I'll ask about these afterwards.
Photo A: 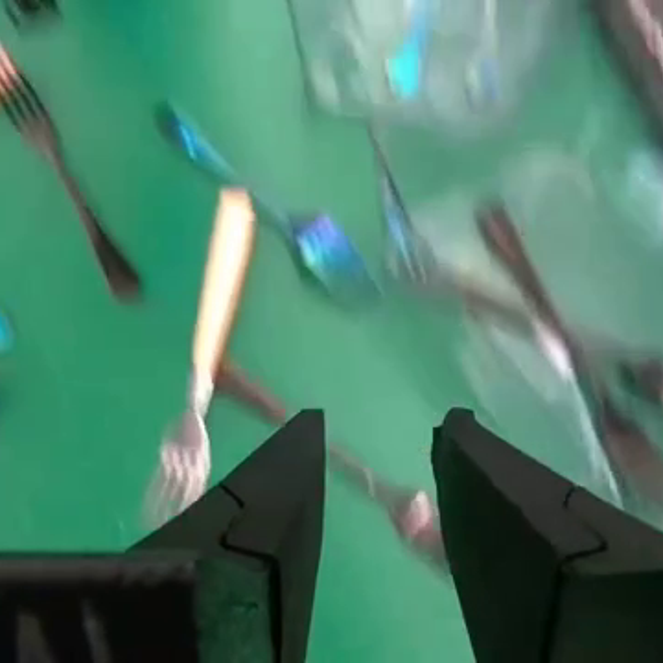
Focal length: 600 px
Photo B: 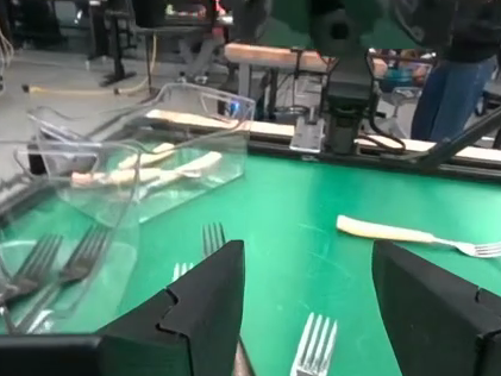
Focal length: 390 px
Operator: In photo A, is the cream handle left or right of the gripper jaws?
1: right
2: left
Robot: 2
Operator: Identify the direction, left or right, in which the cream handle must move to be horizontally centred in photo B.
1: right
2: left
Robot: 2
